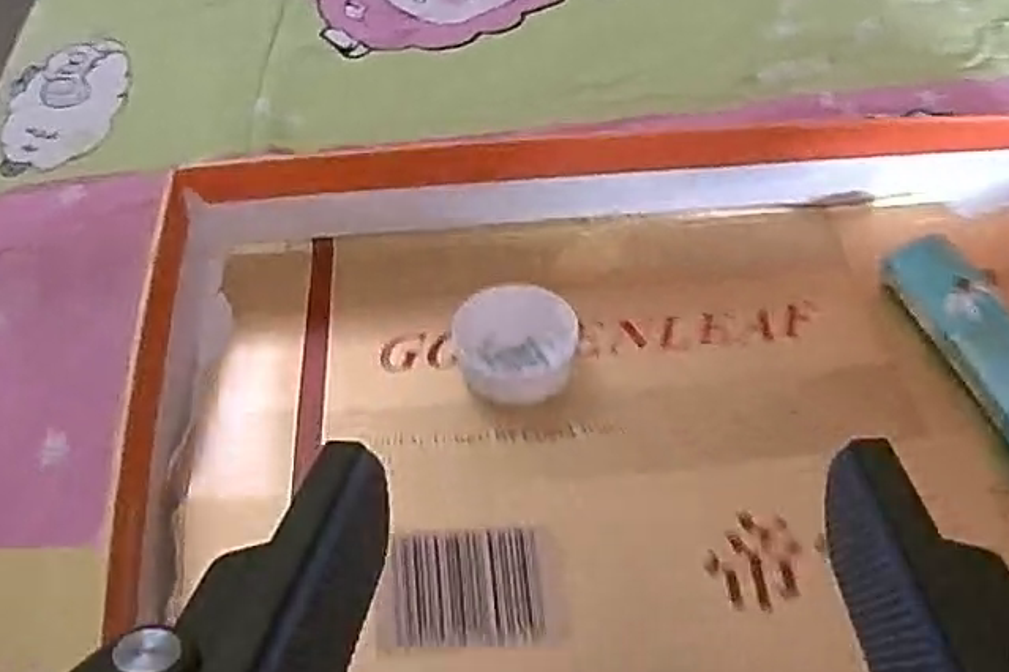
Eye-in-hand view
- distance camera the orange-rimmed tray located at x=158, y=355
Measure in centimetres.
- 21.3 cm or so.
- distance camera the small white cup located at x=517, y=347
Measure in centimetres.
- 23.4 cm or so.
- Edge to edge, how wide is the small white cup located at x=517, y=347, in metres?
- I'd put it at 0.031 m.
